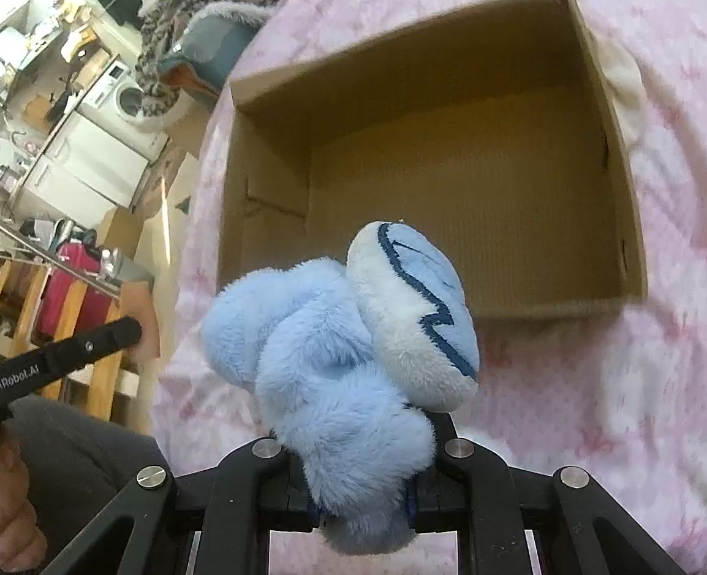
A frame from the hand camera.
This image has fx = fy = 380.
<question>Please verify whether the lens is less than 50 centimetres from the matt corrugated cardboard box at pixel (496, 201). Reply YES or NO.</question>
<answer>YES</answer>
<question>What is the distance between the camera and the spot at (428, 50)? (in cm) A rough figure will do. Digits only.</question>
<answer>22</answer>
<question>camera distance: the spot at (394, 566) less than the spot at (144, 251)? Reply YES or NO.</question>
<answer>YES</answer>
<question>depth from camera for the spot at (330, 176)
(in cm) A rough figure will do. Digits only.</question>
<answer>36</answer>
